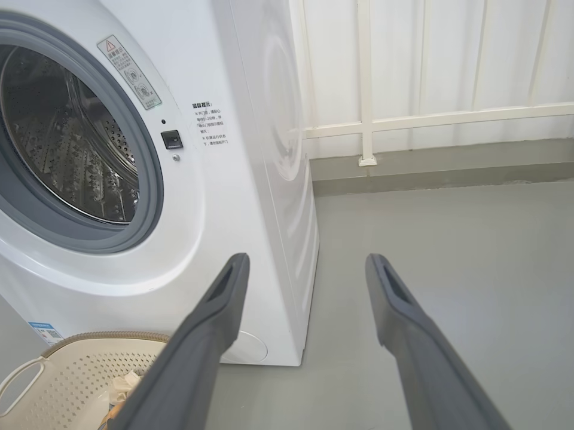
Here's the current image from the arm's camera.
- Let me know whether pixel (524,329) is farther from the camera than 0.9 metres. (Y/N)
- N
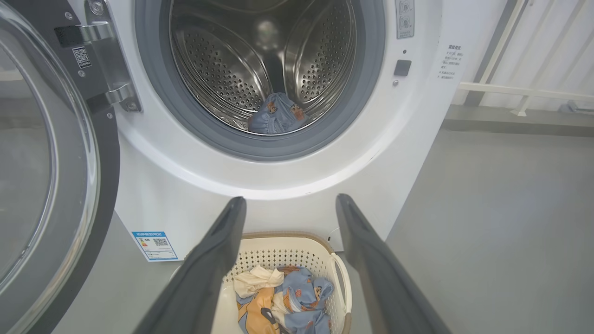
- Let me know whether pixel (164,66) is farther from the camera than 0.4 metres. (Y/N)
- N
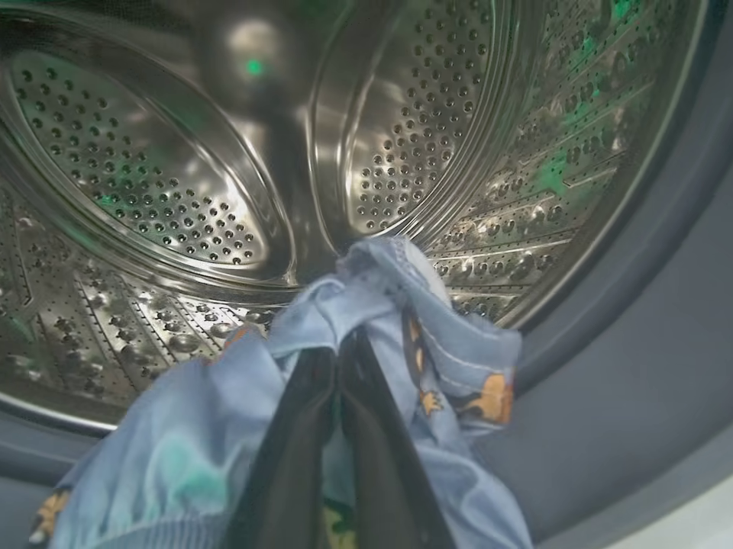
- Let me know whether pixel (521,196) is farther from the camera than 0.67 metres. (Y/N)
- N
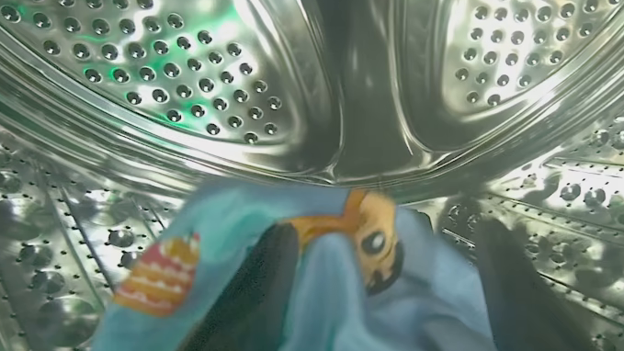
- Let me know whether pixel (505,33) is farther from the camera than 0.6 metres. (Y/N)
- N
